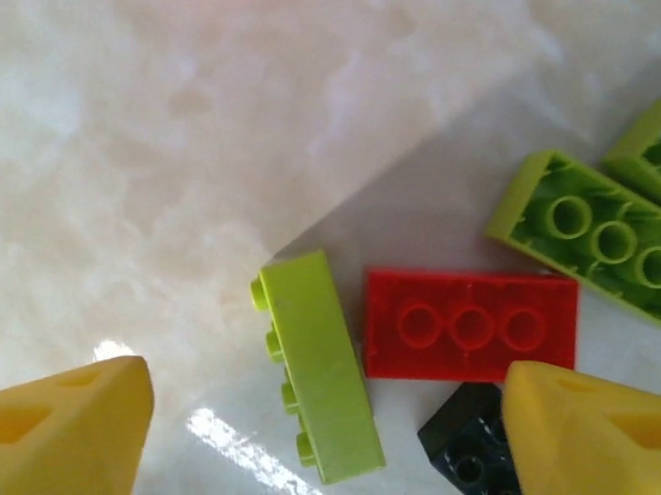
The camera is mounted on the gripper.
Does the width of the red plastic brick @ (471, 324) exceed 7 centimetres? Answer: no
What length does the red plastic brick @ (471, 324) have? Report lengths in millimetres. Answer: It comes to about 65 millimetres.
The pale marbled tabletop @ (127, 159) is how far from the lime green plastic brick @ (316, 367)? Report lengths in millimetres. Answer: About 94 millimetres, straight-line.
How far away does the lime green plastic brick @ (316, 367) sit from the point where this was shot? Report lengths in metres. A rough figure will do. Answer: 0.13 metres, roughly.
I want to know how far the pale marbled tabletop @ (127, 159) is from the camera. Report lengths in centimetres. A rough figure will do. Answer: It's about 16 centimetres away.
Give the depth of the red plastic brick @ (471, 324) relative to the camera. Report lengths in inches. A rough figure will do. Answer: I'd say 6 inches.
